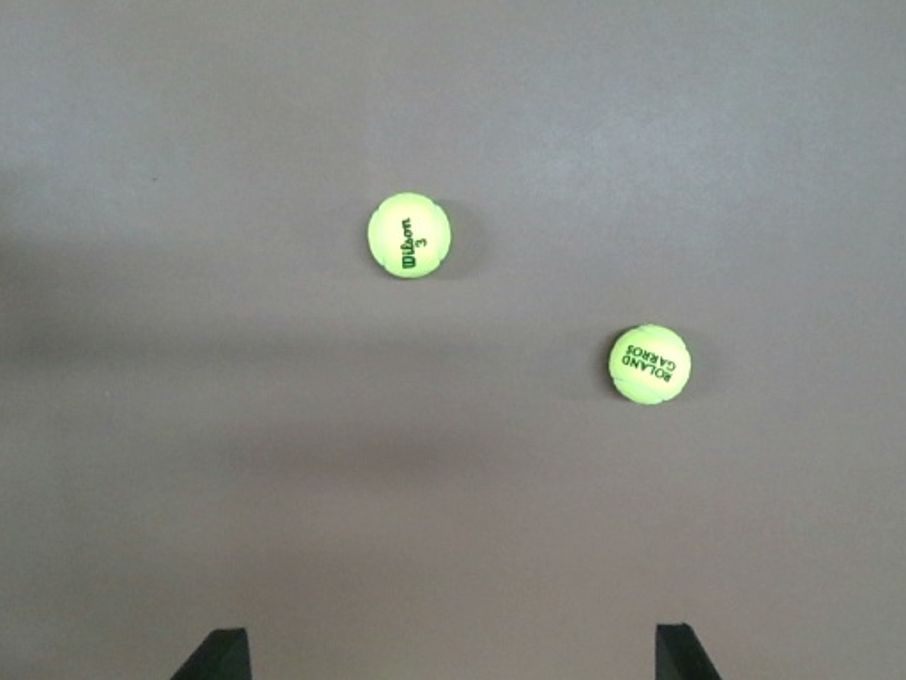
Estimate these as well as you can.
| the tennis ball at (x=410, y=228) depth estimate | 548 mm |
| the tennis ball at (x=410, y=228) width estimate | 67 mm |
